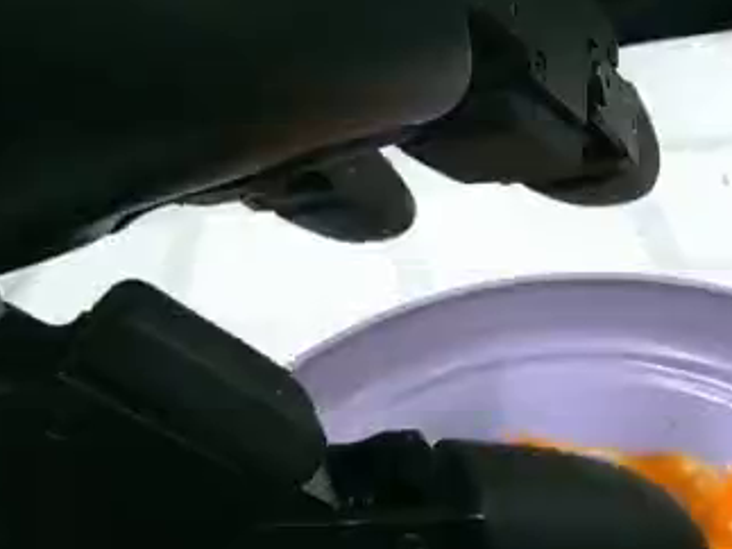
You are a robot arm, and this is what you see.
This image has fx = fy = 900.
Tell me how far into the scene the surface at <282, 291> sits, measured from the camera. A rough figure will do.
0.33 metres.
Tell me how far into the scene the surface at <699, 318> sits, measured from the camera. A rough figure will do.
0.24 metres.
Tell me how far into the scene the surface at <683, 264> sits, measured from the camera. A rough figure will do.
0.31 metres.
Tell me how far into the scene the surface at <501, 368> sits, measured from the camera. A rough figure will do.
0.25 metres.
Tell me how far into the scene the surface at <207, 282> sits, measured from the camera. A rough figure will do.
0.35 metres.
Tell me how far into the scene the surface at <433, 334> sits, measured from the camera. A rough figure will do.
0.26 metres.
